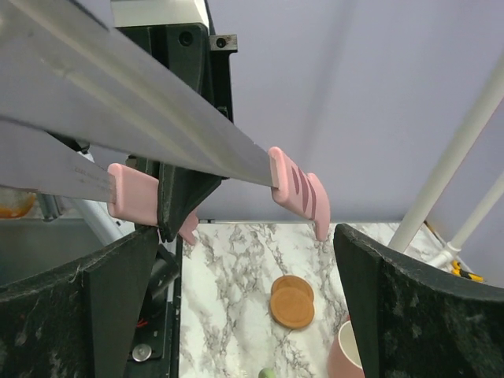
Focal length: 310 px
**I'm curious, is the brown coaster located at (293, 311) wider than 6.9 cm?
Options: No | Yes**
Yes

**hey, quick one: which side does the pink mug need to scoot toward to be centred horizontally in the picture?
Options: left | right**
left

